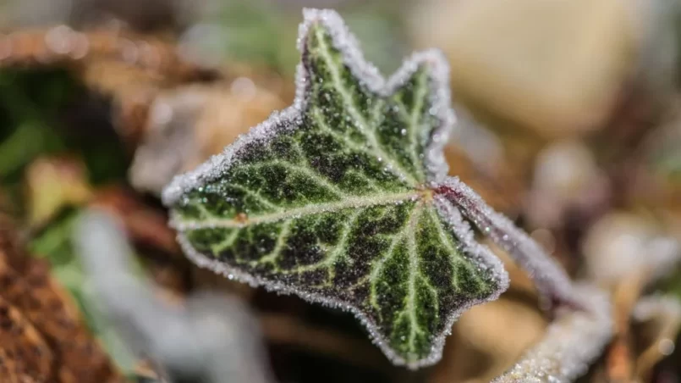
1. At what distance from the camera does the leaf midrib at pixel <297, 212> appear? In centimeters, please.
Approximately 8 cm
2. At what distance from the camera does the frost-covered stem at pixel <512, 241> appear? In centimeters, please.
Approximately 8 cm
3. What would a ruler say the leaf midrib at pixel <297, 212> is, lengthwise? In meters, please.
Approximately 0.02 m
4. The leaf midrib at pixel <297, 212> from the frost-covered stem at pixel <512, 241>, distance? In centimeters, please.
Approximately 2 cm
